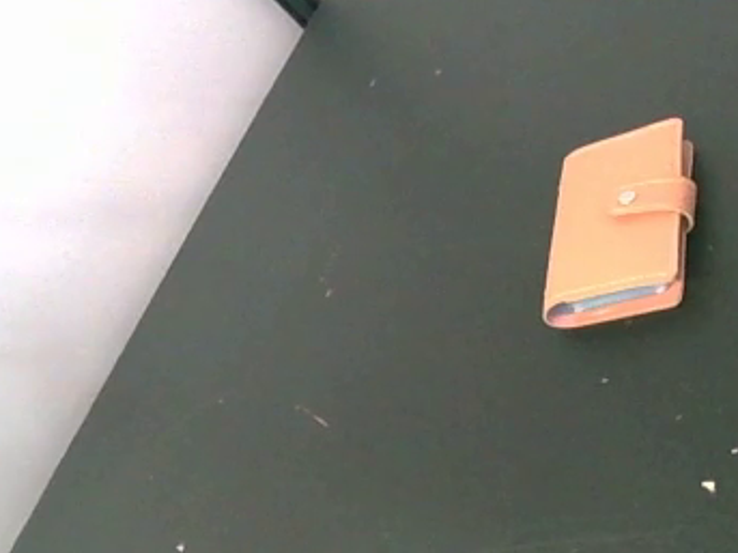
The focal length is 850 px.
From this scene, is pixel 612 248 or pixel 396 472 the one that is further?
pixel 396 472

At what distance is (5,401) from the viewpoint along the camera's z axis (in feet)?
2.633

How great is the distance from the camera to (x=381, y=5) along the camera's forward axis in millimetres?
828

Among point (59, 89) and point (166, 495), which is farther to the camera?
point (59, 89)

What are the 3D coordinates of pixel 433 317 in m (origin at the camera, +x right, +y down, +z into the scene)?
(0.040, 0.025, 0.513)

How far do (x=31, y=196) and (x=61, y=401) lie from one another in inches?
7.74

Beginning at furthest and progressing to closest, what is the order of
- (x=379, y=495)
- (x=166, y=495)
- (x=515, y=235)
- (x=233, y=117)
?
1. (x=233, y=117)
2. (x=166, y=495)
3. (x=515, y=235)
4. (x=379, y=495)

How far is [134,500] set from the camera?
2.105 ft

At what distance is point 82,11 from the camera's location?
0.846 metres

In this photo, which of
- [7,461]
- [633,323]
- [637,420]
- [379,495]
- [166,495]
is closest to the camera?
[637,420]

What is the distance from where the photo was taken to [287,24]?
99.0 cm

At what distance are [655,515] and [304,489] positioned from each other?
0.234 meters

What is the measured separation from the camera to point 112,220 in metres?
0.865

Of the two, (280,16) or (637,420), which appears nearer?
(637,420)

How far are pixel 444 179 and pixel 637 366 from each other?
24.0 centimetres

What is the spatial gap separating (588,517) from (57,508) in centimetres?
52.0

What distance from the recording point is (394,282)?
56.1cm

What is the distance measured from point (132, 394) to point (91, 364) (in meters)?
0.130

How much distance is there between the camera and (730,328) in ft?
1.195

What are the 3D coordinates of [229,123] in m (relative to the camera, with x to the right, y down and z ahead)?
(-0.150, -0.165, 0.947)

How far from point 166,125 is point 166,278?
6.88 inches

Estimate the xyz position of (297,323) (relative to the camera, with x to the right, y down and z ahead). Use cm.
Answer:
(-5.0, 3.5, 61.6)

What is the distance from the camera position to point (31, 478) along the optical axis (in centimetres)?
81.6
